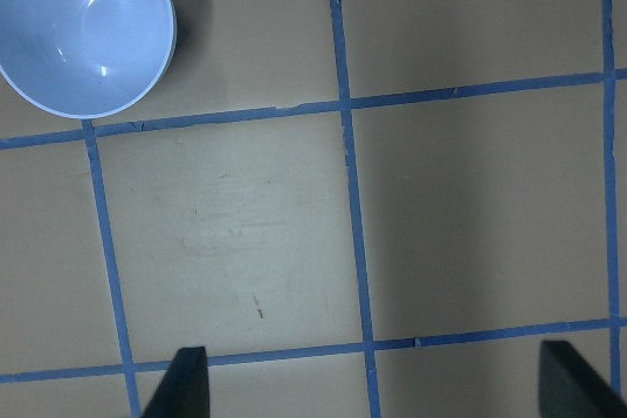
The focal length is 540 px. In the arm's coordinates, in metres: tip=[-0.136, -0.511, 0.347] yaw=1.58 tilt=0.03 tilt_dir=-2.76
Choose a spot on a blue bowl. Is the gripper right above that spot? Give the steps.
Blue bowl: at (81, 18)
Where the gripper would land: (347, 190)
Offset right in the picture ≈ -0.232 m
Offset up in the picture ≈ 0.162 m
Picture right, in the arm's axes = (cos(yaw), sin(yaw)) = (cos(1.58), sin(1.58)) = (-0.009, 1.000)
Picture up, in the arm's axes = (-sin(yaw), cos(yaw)) = (-1.000, -0.009)
Move = offset right × picture right + offset up × picture up = -0.232 × (-0.009, 1.000) + 0.162 × (-1.000, -0.009) = (-0.160, -0.233) m
Goal = tip + move = (-0.136, -0.511) + (-0.160, -0.233) = (-0.296, -0.744) m
Distance to move = √((-0.160)² + (-0.233)²) = 0.283 m
Lined up (within 0.02 m)? 0.283 ≥ 0.02, so no
